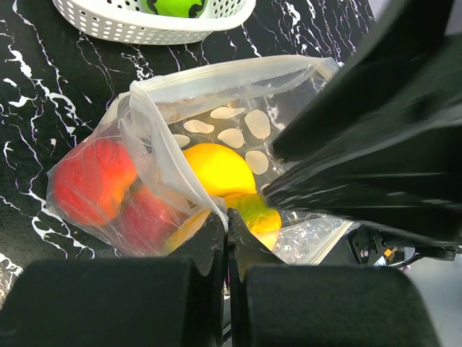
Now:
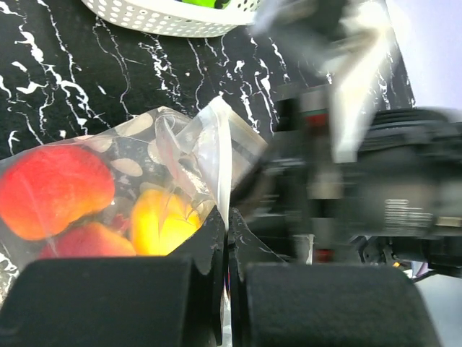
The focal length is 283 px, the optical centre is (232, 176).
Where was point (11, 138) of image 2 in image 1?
[6, 148]
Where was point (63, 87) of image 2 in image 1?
[52, 98]
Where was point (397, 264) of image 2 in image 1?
[388, 251]
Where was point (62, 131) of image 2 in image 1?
[53, 140]
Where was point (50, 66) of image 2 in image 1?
[39, 81]
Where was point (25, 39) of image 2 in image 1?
[14, 57]
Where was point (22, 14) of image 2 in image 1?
[10, 35]
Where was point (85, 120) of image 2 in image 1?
[74, 128]
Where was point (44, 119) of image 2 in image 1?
[35, 129]
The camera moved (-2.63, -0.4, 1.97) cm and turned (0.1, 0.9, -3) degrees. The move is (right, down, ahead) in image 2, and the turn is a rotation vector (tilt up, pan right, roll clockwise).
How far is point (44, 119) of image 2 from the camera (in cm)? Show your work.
Same point in image 1: (35, 129)
Lens distortion: small
Without the rotation = (35, 129) rotated by (-0.1, -0.9, 3) degrees = (31, 119)
Parallax in x = 31 - 44 = -13 px
Pixels from centre = 31 - 232 = -201 px
Depth = (focal length * move right - pixels from centre * move ahead) / parallax = (283 * (-2.63) - (-201) * 1.97) / (-13) = (-744.29 - (-395.97)) / (-13) = -348.32 / (-13) = 26.8 cm
